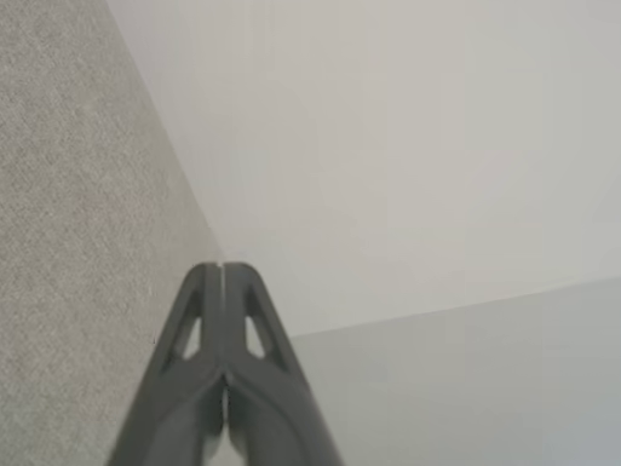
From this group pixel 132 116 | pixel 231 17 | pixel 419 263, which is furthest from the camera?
pixel 419 263

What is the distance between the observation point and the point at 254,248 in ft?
2.464

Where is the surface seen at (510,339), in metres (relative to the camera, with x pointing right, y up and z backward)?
(0.253, -0.134, -0.811)

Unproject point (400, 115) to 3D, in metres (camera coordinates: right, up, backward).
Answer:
(0.092, 0.124, -0.626)

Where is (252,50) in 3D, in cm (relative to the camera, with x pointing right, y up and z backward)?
(-5.8, 18.6, -58.6)

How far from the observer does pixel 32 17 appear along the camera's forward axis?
25.7 cm

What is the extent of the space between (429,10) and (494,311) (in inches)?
15.70

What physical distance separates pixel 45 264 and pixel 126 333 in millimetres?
66

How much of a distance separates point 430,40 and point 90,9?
1.136ft

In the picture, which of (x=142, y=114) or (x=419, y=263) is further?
(x=419, y=263)

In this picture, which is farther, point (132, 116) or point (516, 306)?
point (516, 306)

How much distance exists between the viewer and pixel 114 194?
297 mm

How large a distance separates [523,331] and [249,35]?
50.8 cm

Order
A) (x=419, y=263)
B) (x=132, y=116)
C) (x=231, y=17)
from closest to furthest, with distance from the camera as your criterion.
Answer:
(x=132, y=116), (x=231, y=17), (x=419, y=263)

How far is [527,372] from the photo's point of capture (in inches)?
33.32

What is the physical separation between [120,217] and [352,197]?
1.393ft

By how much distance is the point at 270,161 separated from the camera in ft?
2.202

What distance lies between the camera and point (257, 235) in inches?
29.02

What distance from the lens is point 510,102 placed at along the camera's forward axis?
1.995ft

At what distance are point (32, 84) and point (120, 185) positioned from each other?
0.079 m

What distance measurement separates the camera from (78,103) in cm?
28.0

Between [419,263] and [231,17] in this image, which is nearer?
[231,17]

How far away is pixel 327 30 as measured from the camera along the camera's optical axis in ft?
1.880
